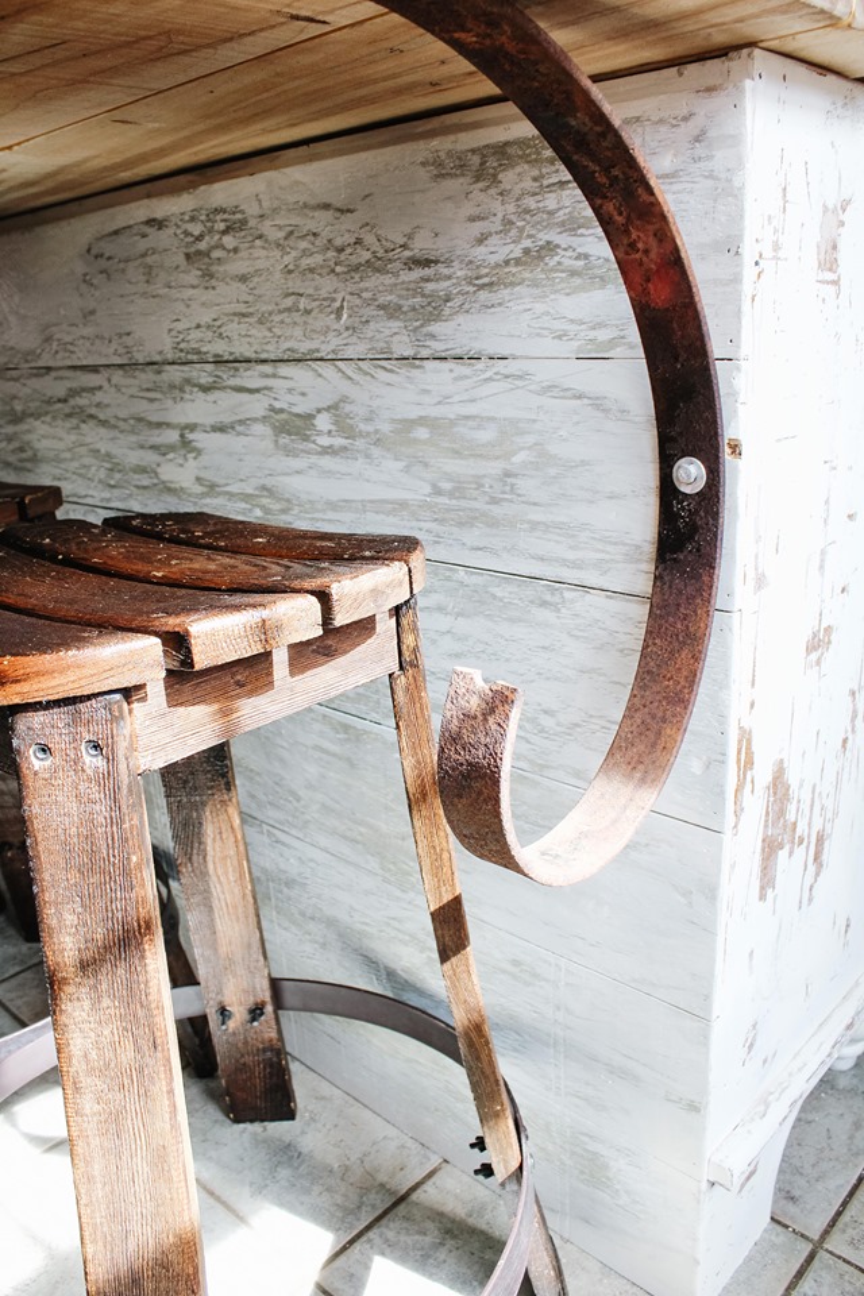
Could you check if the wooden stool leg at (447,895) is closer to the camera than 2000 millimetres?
yes

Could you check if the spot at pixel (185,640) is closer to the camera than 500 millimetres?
no

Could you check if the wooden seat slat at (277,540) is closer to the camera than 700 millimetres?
no

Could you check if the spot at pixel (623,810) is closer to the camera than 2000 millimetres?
yes

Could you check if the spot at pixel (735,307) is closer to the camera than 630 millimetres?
no

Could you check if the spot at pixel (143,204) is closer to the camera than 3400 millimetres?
yes

